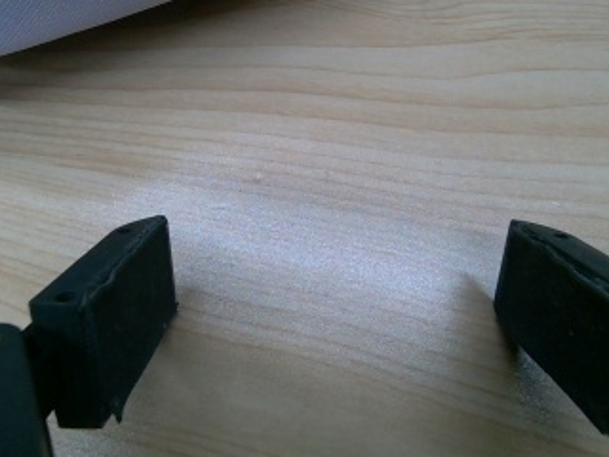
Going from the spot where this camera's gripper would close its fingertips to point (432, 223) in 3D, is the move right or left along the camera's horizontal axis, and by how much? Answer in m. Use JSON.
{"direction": "right", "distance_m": 0.027}

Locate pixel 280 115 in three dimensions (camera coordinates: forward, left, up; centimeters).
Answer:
(12.8, 0.7, 3.5)

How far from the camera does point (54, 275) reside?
0.103 m

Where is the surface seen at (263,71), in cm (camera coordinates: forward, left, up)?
(13.7, 1.4, 5.2)

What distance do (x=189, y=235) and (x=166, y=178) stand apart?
0.79 inches

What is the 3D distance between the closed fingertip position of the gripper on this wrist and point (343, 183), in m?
0.022

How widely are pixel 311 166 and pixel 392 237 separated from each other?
0.031 metres

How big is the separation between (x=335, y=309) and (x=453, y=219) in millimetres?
41

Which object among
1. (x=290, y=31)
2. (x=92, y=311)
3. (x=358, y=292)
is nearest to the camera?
(x=92, y=311)

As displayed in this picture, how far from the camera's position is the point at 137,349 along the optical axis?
2.92 inches

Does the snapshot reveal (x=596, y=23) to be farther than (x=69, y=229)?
Yes

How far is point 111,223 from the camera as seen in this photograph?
0.111 m

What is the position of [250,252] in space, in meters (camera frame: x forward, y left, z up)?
(0.107, 0.014, -0.006)

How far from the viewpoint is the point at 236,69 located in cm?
13.7

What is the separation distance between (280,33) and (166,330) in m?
0.107

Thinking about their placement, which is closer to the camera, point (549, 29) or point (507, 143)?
point (507, 143)

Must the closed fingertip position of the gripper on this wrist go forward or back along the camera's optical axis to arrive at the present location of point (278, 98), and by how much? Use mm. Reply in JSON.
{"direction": "forward", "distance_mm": 19}

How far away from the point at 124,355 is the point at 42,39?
0.101m

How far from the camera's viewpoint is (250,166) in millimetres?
119

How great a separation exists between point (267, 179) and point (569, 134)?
0.093 metres

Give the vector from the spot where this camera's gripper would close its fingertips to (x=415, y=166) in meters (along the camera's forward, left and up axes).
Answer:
(0.007, -0.025, 0.026)

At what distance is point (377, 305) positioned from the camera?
0.331 ft

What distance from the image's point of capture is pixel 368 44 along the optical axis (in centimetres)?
14.3

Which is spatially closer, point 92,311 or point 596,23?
point 92,311

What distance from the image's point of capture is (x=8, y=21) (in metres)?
0.107

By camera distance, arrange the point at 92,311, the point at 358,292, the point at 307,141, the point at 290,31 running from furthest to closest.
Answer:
the point at 290,31 > the point at 307,141 > the point at 358,292 > the point at 92,311

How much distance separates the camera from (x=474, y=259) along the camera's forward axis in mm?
107
